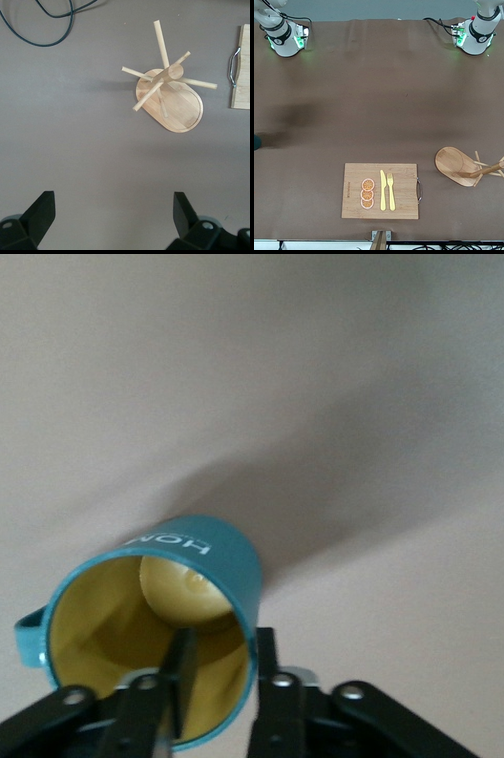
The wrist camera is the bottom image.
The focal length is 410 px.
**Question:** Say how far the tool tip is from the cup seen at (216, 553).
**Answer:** About 4.1 cm straight-line.

